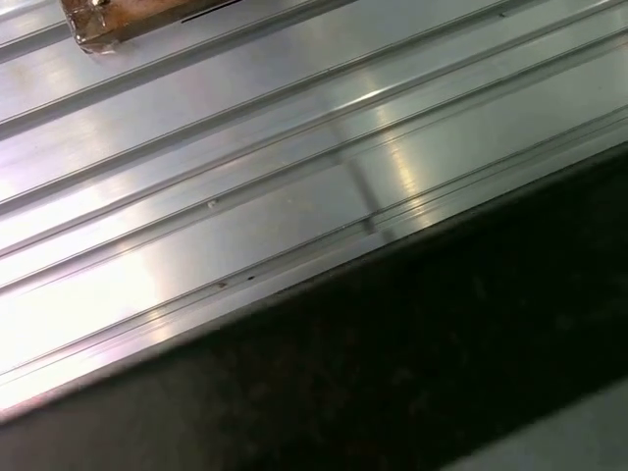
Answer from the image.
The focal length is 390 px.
### What depth does the camera see the spot at pixel column 251, row 151 at? Tell me briefly.
About 21 cm.

### How far is the spot at pixel column 449, row 68 from me, looking through this camera? Tell me briefly.
Roughly 22 cm.

### what depth is the spot at pixel column 335, row 84 at
Answer in a sentence.
It's about 21 cm away.

### Estimate depth: the spot at pixel column 351, row 43. Tell me briefly.
Estimated at 21 cm.

### What's the distance between the spot at pixel column 351, row 43 and the spot at pixel column 251, row 151? Answer in a sentence.
It's about 8 cm.

